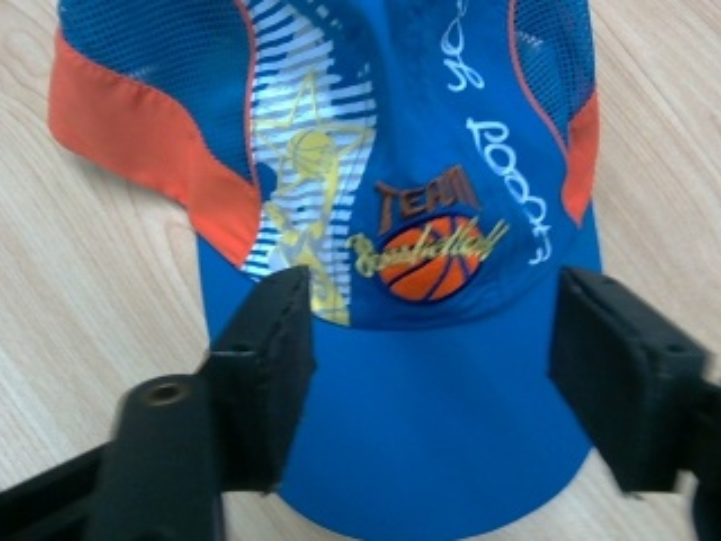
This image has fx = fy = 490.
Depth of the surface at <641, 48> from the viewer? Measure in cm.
22.7cm
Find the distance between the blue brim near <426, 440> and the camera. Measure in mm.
164mm
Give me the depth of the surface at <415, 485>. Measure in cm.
16.3cm
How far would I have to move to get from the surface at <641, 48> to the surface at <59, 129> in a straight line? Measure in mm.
252mm
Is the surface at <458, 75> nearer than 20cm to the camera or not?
yep
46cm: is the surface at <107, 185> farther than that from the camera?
nope
